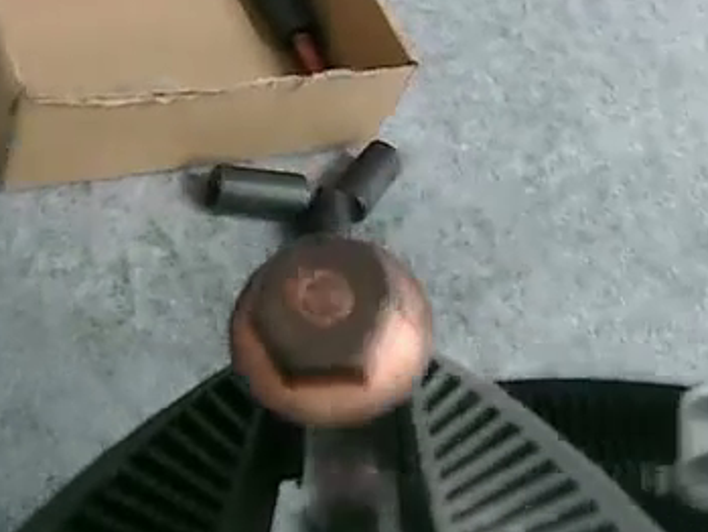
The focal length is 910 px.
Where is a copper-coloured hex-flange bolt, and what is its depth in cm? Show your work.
Location: (329, 336)
Edges: (230, 330), (431, 330)
Size in pixels = 431 - 230 = 201 px
Real size ≈ 2.4 cm
Distance = focal length × real size / size in pixels = 910 × 2.4 / 201 = 10.9 cm
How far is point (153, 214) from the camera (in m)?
0.295
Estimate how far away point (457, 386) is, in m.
0.109
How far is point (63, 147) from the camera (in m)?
0.274
